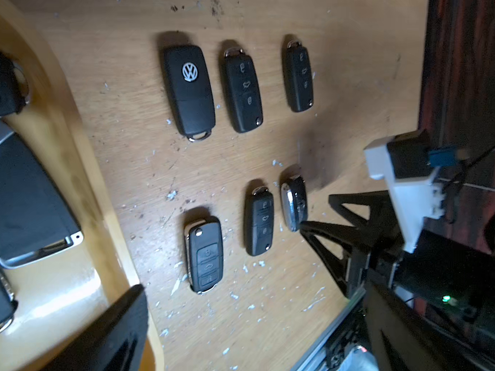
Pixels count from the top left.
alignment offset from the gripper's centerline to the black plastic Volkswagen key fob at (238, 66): 1 cm to the left; 6 cm up
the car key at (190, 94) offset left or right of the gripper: 5 cm to the left
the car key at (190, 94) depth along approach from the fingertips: 13 cm
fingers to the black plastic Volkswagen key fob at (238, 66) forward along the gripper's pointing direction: 16 cm
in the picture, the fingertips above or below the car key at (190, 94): below
